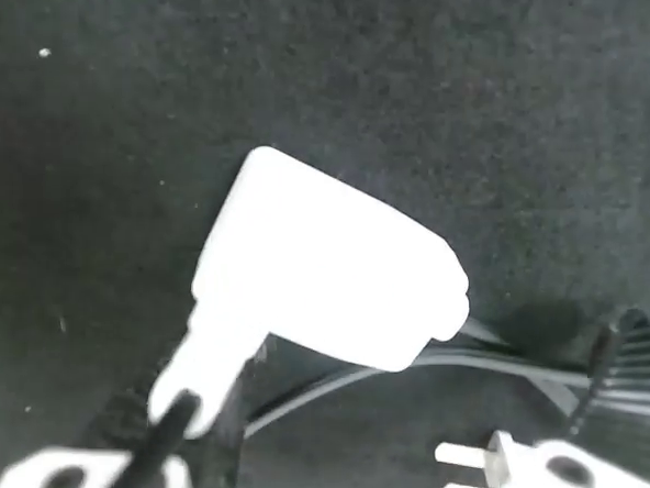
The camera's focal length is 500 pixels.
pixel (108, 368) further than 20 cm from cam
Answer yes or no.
No
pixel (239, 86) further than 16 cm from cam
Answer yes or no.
No
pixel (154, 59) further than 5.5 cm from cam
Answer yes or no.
Yes
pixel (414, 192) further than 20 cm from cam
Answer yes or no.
No
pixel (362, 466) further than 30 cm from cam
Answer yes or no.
No
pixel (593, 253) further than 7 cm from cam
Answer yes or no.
Yes
